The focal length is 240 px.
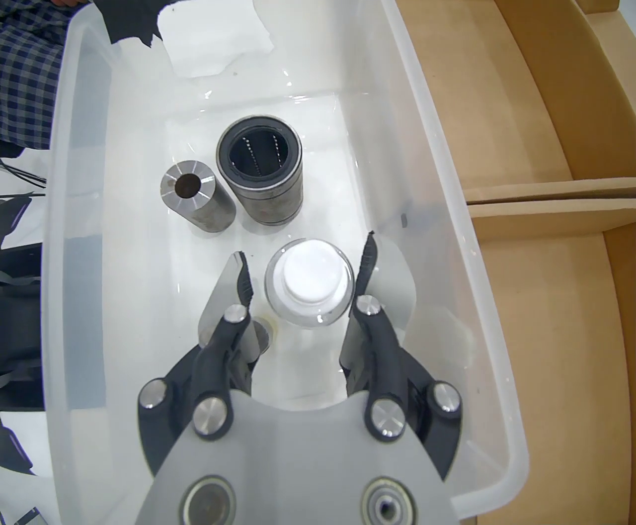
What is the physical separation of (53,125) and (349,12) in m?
0.197

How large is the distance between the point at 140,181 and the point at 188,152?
0.048 meters

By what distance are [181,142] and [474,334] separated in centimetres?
26.7

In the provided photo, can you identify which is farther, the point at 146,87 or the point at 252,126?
the point at 146,87

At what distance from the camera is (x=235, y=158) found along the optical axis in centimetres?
14.7

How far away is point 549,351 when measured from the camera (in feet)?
0.603

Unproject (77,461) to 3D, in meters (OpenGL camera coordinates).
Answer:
(-0.099, -0.088, -0.090)

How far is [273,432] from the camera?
5.5cm

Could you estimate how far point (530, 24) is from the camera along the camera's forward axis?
21.6 cm

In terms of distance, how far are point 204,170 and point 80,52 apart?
3.90 inches

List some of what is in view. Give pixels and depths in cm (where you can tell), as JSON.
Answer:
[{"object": "clear plastic bin", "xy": [432, 149]}, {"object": "smaller steel bushing", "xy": [196, 194], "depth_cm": 15.6}, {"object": "black-bored steel cylinder", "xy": [259, 169], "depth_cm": 17.1}]

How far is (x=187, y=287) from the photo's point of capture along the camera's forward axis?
0.197 m

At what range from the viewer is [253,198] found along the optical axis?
14.5cm

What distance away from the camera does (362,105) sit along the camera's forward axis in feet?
0.625

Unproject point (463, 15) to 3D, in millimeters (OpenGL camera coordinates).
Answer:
(179, 275, -243)

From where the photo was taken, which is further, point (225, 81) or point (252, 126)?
point (225, 81)

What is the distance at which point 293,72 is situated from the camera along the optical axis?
0.658 feet

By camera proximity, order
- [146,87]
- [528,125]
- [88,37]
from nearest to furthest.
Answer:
[88,37] < [146,87] < [528,125]
